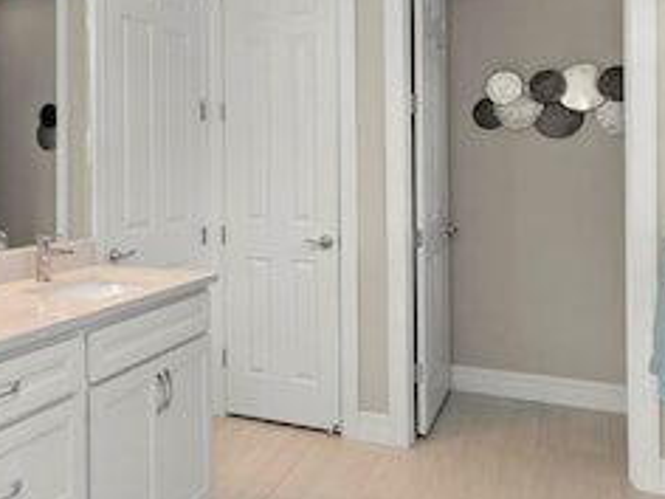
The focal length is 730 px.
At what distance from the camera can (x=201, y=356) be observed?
2388 millimetres

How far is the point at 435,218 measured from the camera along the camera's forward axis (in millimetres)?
3667

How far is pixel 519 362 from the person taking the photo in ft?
13.8

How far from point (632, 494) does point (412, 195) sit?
1.36 m

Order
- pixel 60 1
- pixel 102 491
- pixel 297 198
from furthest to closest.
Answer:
pixel 297 198, pixel 60 1, pixel 102 491

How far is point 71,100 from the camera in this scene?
2.43 m

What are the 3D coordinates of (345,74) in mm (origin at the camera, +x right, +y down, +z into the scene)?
(33, -794, 3264)

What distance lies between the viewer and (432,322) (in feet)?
12.0

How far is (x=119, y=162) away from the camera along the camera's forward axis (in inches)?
109

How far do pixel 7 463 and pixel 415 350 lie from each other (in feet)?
7.10

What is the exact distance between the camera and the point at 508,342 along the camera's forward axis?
421 cm

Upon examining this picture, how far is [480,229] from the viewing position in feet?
13.7

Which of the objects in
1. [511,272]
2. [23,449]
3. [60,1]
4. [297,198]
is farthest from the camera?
[511,272]

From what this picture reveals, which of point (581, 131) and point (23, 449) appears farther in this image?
point (581, 131)

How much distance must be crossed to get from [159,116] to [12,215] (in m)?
0.96

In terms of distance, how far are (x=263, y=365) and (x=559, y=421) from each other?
56.5 inches

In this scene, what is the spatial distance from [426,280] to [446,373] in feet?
2.69

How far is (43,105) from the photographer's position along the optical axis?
7.56ft

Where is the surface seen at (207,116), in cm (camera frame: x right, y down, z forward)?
(-63, -65, 343)

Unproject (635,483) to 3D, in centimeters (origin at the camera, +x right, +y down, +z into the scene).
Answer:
(108, 85, 317)

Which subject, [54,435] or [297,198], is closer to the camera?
[54,435]

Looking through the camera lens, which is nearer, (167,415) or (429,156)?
(167,415)

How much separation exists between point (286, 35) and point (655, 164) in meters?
1.58
